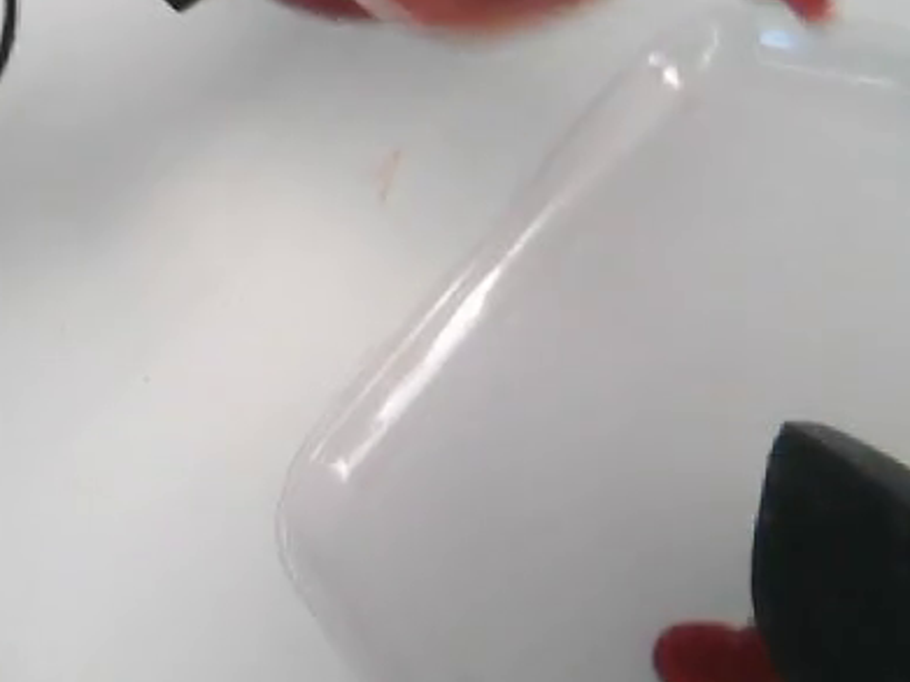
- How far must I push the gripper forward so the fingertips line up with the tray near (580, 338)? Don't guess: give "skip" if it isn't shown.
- 16.6 centimetres.
